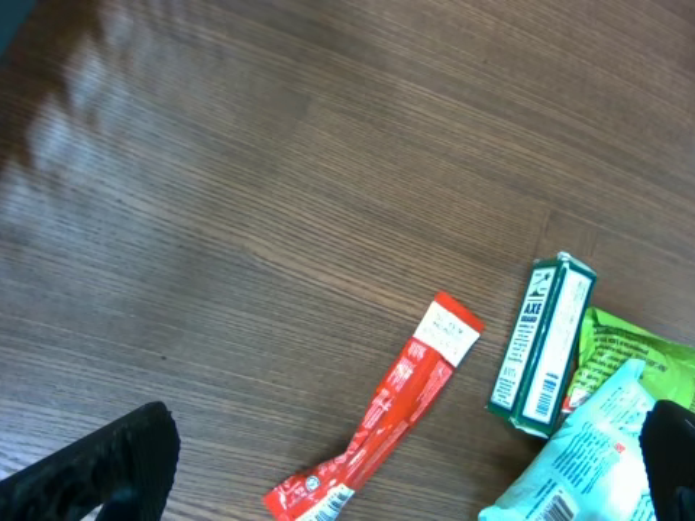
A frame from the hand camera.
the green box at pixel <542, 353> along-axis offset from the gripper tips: 5 in
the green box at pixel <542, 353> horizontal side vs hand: Right
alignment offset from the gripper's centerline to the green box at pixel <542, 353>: Right by 3 in, down by 3 in
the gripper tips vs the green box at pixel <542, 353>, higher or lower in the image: Lower
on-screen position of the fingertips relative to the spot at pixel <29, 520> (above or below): Above
